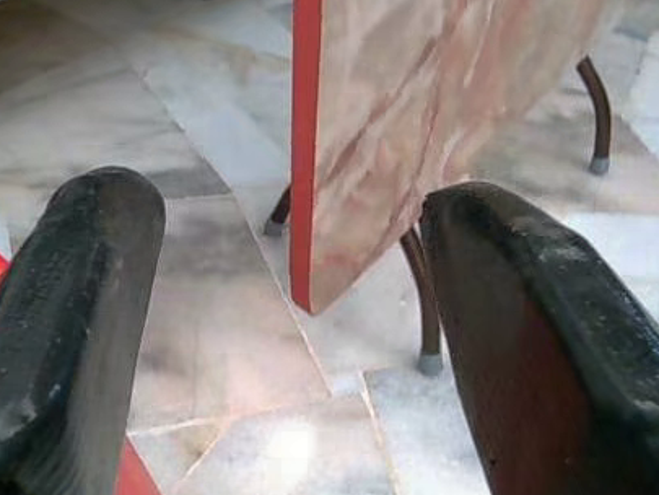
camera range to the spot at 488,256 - 8.0 centimeters.
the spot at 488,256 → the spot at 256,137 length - 94.3 centimeters.
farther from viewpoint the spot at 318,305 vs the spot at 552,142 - The spot at 552,142.
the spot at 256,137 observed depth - 99.8 centimeters.
